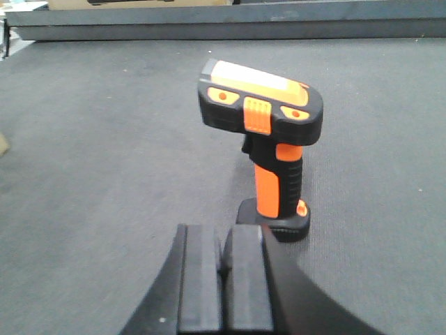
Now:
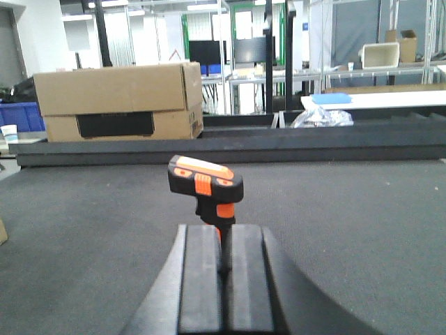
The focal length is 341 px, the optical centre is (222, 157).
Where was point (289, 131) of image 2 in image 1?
out of view
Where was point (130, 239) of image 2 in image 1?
[154, 155]
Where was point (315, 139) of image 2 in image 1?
[400, 6]
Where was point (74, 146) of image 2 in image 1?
[81, 15]
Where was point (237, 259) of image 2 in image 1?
moved
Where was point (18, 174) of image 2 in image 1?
[21, 53]
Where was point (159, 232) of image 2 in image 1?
[191, 145]
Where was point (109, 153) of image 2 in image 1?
[125, 25]
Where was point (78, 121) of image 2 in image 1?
out of view
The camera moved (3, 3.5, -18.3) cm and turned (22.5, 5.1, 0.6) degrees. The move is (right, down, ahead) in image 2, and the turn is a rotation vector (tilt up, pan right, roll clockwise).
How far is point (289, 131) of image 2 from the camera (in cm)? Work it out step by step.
In image 1: out of view, so can't triangulate
Depth by eye ≈ 103.4 cm
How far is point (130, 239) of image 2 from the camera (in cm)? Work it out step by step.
In image 1: (154, 155)
Lens distortion: small
Without the rotation = (154, 155) rotated by (-22.5, -5.1, -0.6) degrees = (115, 299)
Disparity in y = 299 − 239 = 60 px
Pixels from centre = 299 − 157 = 142 px
Depth = (focal length × move down − pixels from centre × move ahead) / disparity = (341 × 3.5 − 142 × (-18.3)) / 60 = (1193.5 − (-2598.6)) / 60 = 3792.1 / 60 = 63.2 cm
